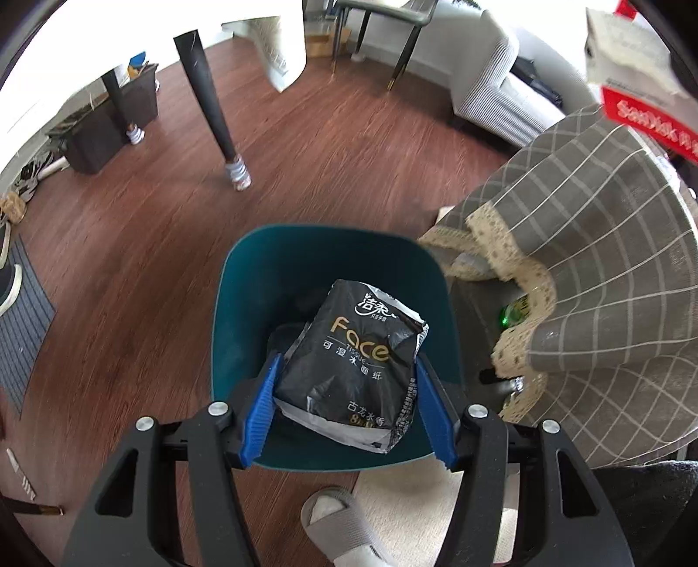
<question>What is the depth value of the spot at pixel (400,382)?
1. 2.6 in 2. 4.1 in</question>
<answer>2</answer>
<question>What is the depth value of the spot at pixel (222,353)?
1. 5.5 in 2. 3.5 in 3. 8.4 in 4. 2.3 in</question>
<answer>3</answer>
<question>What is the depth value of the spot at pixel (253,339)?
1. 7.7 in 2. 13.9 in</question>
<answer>2</answer>
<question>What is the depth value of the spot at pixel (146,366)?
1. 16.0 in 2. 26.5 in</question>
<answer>1</answer>
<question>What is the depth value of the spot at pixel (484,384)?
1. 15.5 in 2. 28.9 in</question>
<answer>1</answer>
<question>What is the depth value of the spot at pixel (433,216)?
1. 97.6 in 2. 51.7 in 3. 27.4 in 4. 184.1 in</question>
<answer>3</answer>
